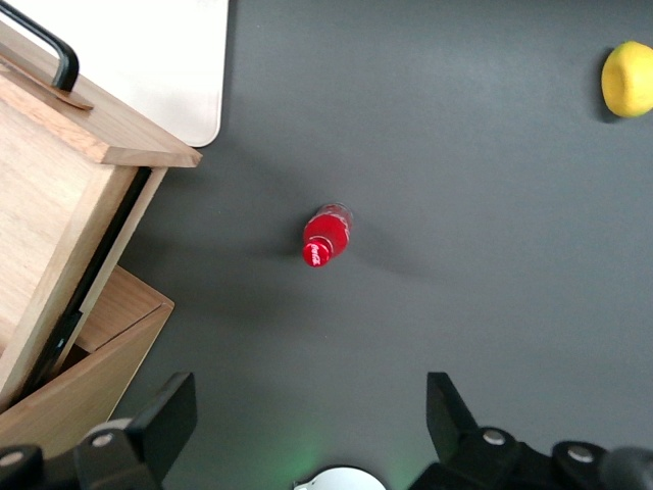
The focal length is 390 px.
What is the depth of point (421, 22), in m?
0.499
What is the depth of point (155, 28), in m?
0.527
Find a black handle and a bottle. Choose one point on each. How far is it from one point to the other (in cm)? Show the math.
Black handle: pixel (64, 81), depth ≈ 29.0 cm
Bottle: pixel (328, 229), depth ≈ 42.8 cm
Difference in the image plane ≈ 22.2 cm
Depth difference = 42.8 - 29.0 = 13.8 cm
Straight-line distance = √(difference in the image plane² + depth difference²) = √(22.2² + 13.8²) = 26.1 cm
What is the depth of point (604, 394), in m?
0.601
